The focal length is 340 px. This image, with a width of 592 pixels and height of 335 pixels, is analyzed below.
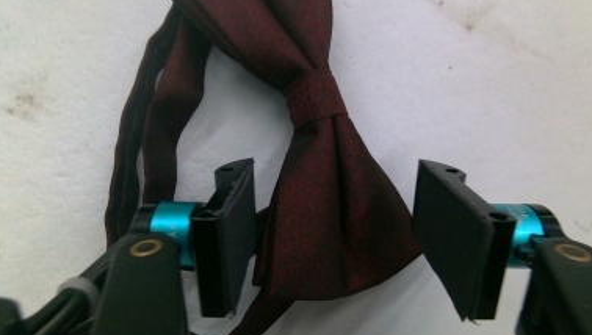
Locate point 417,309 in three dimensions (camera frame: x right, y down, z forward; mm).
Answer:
(43, 50, 118)

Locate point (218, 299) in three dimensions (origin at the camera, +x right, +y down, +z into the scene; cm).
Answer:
(-1.7, 2.8, 7.2)

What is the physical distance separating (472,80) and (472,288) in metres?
0.092

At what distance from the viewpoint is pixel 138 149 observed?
0.124 meters

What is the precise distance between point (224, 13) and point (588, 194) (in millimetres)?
146

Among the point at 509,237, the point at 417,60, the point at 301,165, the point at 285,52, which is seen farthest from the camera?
the point at 417,60

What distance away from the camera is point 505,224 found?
2.52 inches

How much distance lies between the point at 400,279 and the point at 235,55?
9.5 cm

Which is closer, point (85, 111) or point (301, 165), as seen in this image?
point (301, 165)

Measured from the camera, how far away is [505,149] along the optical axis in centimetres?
12.7

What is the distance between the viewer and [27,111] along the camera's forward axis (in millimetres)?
125

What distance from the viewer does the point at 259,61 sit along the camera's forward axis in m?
0.109

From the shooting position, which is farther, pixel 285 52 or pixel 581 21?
pixel 581 21

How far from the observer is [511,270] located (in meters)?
0.106

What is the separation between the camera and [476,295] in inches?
2.69

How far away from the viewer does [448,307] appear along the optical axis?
0.118 metres

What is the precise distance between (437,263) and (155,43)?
12.1cm
